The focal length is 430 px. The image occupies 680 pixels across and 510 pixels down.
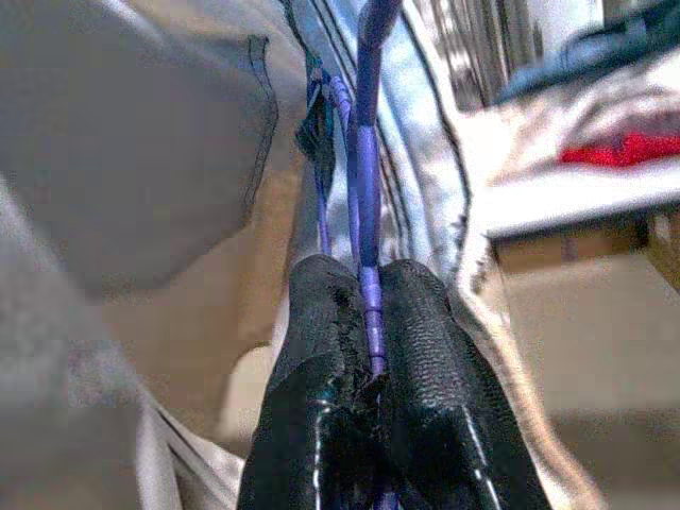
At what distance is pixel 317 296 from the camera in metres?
0.079

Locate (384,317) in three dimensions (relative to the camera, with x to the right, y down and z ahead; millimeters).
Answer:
(8, 12, 77)

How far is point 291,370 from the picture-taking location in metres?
0.065

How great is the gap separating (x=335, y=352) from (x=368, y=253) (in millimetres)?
33

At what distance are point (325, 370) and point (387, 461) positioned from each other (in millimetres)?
16

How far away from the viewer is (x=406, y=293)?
0.078 metres

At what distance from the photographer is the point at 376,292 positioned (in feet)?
0.275

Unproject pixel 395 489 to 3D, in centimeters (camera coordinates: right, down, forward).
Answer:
(0.8, 3.5, 6.2)

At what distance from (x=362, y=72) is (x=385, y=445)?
0.062 metres

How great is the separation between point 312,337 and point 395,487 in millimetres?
25

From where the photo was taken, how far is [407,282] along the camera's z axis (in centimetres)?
8.2

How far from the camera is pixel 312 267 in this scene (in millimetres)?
91

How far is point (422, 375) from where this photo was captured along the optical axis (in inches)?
2.39

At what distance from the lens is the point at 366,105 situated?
0.268 ft
